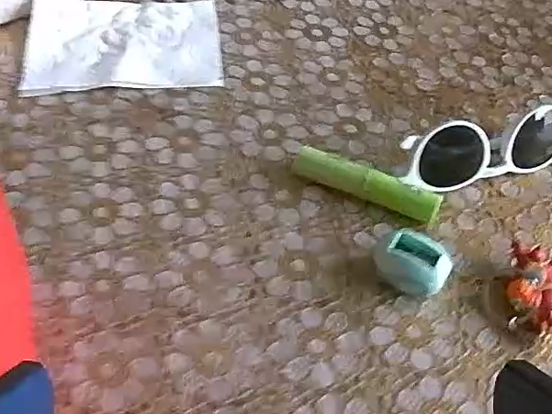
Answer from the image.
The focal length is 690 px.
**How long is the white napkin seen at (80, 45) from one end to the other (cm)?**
From one end to the other, the white napkin seen at (80, 45) is roughly 12.9cm.

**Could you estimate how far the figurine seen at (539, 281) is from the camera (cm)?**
In camera coordinates, the figurine seen at (539, 281) has a depth of 33.1cm.

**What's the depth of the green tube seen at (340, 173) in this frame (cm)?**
Along the camera's viewing axis, the green tube seen at (340, 173) is 36.5cm out.

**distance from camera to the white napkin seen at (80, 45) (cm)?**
The photo places the white napkin seen at (80, 45) at a depth of 42.9cm.

